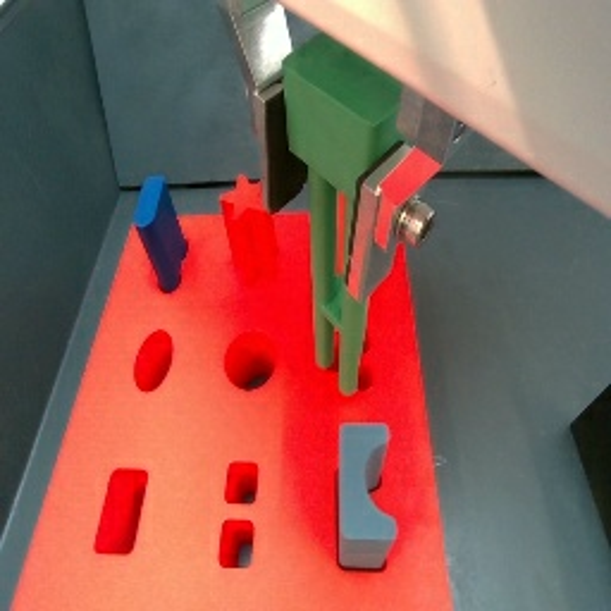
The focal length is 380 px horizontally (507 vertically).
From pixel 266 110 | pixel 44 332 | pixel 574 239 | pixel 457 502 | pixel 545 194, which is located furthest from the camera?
pixel 545 194

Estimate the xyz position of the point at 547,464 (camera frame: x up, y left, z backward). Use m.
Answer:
(-0.082, -0.175, -0.260)

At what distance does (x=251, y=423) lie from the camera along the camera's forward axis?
0.235 m

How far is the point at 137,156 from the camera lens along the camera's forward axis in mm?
412

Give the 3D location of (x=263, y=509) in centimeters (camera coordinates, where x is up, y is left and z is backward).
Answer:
(-8.6, 2.0, -21.1)

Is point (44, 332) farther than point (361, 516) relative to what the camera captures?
Yes

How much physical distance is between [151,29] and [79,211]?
0.161 metres

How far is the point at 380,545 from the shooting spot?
6.30 inches

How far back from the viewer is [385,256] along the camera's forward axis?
5.29 inches

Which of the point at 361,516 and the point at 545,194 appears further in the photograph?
the point at 545,194

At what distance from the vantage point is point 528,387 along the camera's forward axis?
11.27 inches

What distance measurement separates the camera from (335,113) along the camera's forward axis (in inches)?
4.66

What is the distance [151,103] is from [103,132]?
5.9 centimetres

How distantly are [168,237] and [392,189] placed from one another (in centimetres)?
20.3

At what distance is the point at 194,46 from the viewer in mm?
388

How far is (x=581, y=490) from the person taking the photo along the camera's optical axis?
251 millimetres

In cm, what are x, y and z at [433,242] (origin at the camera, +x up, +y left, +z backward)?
(4.7, -13.0, -35.9)

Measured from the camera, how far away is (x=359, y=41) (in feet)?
0.262

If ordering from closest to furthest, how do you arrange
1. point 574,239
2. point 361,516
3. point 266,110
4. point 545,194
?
1. point 266,110
2. point 361,516
3. point 574,239
4. point 545,194

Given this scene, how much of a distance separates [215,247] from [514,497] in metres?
0.258

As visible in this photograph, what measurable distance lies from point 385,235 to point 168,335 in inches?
7.90

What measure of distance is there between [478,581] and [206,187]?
365 mm

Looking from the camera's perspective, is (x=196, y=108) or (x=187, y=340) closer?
(x=187, y=340)
